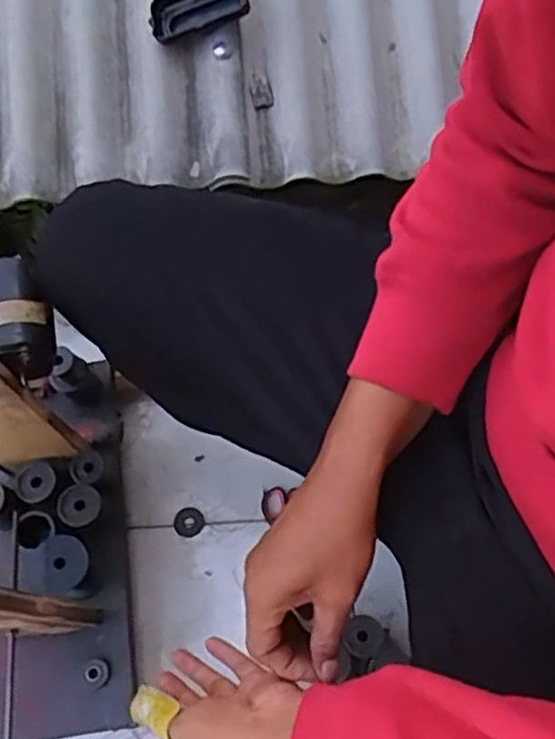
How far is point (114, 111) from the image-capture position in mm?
831

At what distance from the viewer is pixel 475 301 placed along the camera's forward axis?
0.448 meters

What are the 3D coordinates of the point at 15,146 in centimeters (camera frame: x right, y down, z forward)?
(-28.9, -24.5, 81.6)

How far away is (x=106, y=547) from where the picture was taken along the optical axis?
749 millimetres

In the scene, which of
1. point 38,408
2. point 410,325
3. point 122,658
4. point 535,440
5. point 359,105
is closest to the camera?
point 535,440

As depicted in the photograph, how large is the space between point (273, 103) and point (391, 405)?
493 mm

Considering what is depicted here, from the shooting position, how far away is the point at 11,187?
2.644 feet

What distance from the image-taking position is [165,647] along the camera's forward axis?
777 mm

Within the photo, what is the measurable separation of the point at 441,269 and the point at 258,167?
1.347 ft

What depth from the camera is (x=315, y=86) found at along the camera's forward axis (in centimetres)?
80.9

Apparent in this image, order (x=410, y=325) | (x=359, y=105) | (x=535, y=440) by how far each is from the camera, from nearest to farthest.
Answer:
(x=535, y=440), (x=410, y=325), (x=359, y=105)

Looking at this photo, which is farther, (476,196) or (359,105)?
(359,105)

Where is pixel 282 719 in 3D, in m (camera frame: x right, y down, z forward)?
(0.003, 0.227, 0.445)

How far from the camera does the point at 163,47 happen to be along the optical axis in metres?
0.814

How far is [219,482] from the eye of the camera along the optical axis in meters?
0.850

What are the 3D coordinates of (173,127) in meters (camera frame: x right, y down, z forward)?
(-0.116, -0.269, 0.819)

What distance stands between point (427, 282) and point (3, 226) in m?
0.652

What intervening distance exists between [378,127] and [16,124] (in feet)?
1.320

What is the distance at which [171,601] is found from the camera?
0.798 metres

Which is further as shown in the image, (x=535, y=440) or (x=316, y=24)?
(x=316, y=24)

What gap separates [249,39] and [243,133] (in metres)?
0.111

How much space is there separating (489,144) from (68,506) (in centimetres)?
53.5

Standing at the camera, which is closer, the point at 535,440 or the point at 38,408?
the point at 535,440
